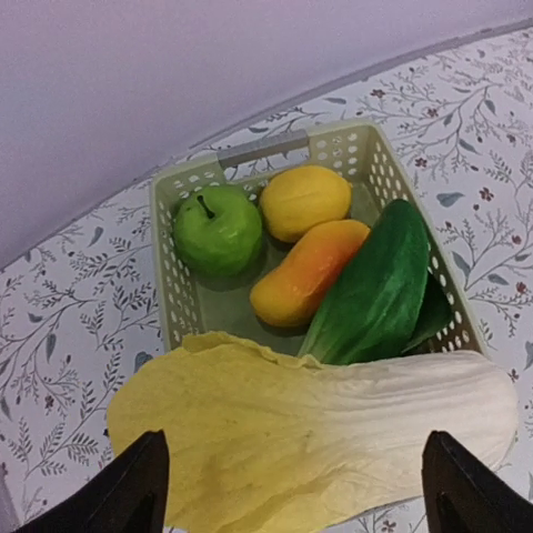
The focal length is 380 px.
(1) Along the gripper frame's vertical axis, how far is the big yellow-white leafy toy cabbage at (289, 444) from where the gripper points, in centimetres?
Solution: 5.3 cm down.
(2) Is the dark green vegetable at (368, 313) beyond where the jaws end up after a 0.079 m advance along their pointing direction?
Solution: Yep.
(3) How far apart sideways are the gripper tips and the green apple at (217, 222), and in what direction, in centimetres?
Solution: 6.3 cm to the left.
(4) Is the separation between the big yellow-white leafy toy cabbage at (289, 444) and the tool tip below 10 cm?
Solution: Yep.
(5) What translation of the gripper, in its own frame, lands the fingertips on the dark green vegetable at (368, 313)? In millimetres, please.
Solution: 47 mm to the right, 46 mm down, 139 mm forward.
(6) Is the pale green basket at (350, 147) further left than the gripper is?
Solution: Nope.
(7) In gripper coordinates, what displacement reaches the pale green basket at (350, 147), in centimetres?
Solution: 5.1 cm to the right, 3.7 cm up, 29.1 cm forward.
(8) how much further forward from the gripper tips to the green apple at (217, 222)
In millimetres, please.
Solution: ~222 mm.
